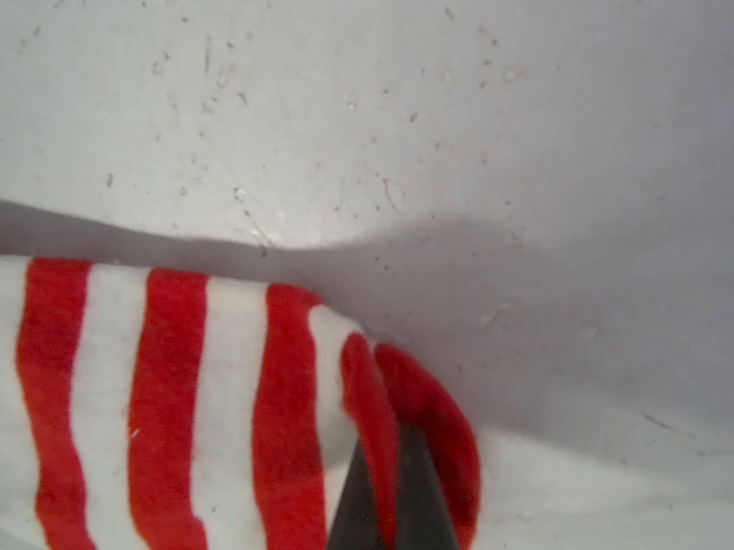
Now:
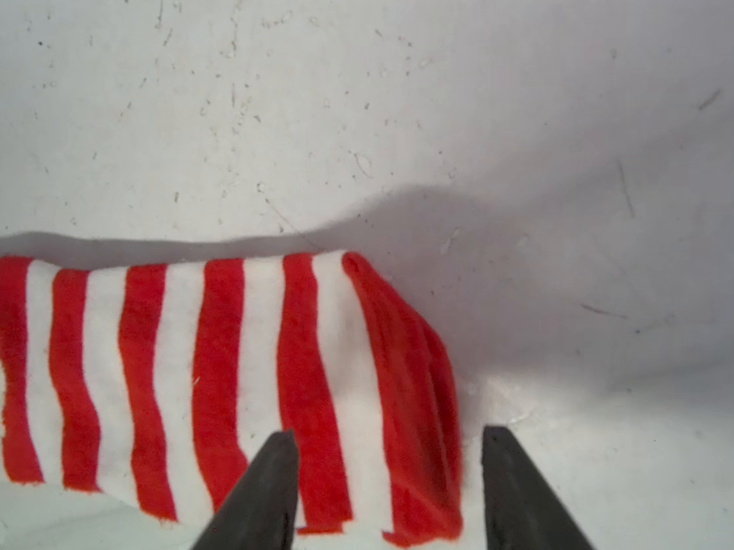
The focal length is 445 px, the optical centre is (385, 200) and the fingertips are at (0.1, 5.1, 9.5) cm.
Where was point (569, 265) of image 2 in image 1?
[640, 370]
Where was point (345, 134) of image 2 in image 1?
[374, 149]
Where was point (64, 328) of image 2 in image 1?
out of view
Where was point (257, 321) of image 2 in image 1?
[224, 366]
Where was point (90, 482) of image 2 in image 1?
out of view
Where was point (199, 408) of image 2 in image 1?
[138, 467]
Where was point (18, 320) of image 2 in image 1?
out of view
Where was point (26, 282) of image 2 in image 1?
out of view
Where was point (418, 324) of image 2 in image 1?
[444, 411]
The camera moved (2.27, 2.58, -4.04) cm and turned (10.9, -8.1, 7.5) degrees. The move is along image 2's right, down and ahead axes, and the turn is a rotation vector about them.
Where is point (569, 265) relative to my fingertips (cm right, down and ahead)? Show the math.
Match in image 1: (640, 370)
Lens distortion: small
Corrected for the turn = (640, 370) rotated by (-10.9, 8.1, -7.5) degrees = (795, 453)
Parallax in x = 795 - 569 = 226 px
Pixels from centre = 795 - 385 = 410 px
Depth = (focal length × move right - pixels from centre × move ahead) / parallax = (445 × 2.27 - 410 × (-4.04)) / 226 = (1010.15 - (-1656.4)) / 226 = 2666.55 / 226 = 11.8 cm
Right of the camera = (x - centre x) × depth / focal length = (569 - 385) × 11.8 / 445 = 4.9 cm
Down from the camera = (y - centre y) × depth / focal length = (265 - 200) × 11.8 / 445 = 1.7 cm
Offset = (right, down, depth) - fingertips = (4.9, 1.7, 11.8) - (0.1, 5.1, 9.5) = (4.8, -3.4, 2.3) cm
If I closed now, would that point be between the fingertips? no
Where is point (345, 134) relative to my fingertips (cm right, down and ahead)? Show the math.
Match in image 1: (374, 149)
Lens distortion: small
Corrected for the turn = (374, 149) rotated by (-10.9, 8.1, -7.5) degrees = (436, 232)
Parallax in y = 232 - 134 = 98 px
Pixels from centre = 232 - 200 = 32 px
Depth = (focal length × move down - pixels from centre × move ahead) / parallax = (445 × 2.58 - 32 × (-4.04)) / 98 = (1148.1 - (-129.28)) / 98 = 1277.38 / 98 = 13.0 cm
Right of the camera = (x - centre x) × depth / focal length = (345 - 385) × 13.0 / 445 = -1.2 cm
Down from the camera = (y - centre y) × depth / focal length = (134 - 200) × 13.0 / 445 = -1.9 cm
Offset = (right, down, depth) - fingertips = (-1.2, -1.9, 13.0) - (0.1, 5.1, 9.5) = (-1.3, -7.0, 3.5) cm
If I closed now, would that point be between the fingertips? no
